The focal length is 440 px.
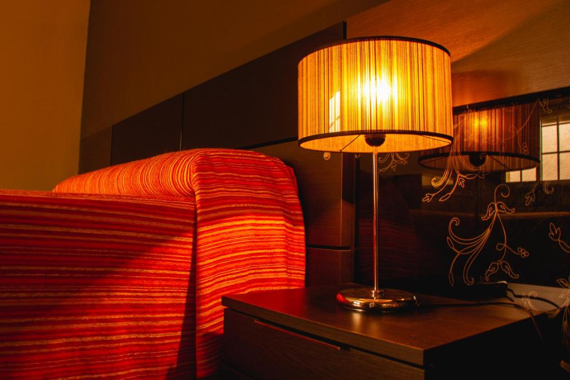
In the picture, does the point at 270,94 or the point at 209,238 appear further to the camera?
the point at 270,94

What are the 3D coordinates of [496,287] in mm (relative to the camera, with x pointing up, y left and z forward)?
(-219, -474, 995)

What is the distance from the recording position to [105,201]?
1.06m

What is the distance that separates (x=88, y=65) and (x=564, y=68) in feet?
13.0

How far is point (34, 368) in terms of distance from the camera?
91 centimetres

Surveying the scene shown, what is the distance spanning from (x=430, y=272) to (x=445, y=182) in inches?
9.1

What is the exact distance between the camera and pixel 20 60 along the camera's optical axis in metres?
3.68

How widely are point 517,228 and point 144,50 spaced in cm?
279

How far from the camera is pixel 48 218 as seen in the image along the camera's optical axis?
3.14 ft

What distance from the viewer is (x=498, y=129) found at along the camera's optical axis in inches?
38.9

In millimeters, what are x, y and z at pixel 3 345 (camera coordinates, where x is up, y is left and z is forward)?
(-308, 558, 879)

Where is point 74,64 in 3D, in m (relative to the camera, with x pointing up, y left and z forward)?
(1.14, 1.90, 4.02)

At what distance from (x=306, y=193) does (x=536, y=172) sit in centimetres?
71

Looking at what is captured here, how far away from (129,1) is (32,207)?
2.96 metres

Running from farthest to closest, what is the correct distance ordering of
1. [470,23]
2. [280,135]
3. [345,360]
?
[280,135], [470,23], [345,360]

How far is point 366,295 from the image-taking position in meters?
0.93

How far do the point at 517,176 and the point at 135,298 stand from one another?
903 mm

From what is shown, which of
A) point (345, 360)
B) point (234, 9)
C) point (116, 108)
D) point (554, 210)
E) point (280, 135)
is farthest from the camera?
point (116, 108)

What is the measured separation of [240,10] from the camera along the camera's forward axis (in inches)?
83.4

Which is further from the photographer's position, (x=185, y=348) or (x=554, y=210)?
(x=185, y=348)

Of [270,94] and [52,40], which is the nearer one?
[270,94]

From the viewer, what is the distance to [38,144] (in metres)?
3.76

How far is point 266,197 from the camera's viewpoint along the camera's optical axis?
133 cm
